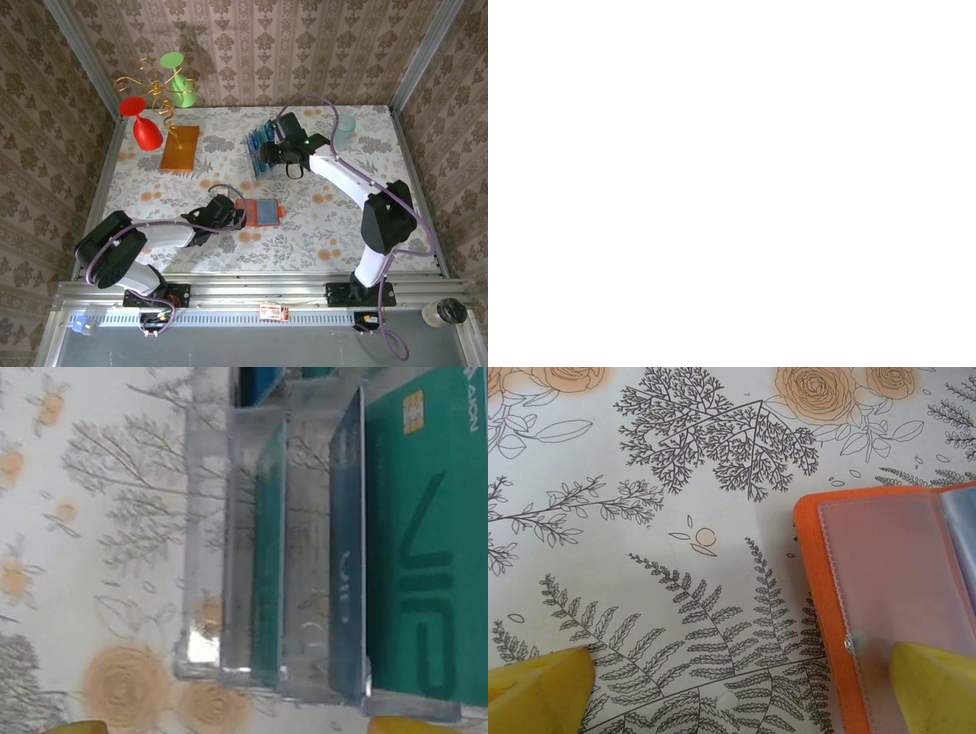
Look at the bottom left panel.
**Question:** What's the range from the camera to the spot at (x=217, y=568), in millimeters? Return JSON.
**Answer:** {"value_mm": 263}

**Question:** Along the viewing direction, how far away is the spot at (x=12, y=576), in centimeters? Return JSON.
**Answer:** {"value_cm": 28.6}

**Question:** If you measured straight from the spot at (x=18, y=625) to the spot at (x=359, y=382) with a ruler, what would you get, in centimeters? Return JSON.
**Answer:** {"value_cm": 19.9}

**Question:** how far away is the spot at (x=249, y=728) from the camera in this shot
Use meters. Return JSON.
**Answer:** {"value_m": 0.251}

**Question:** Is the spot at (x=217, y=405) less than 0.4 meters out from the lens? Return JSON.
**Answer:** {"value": true}

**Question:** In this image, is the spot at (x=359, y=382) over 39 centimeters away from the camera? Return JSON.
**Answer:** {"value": false}

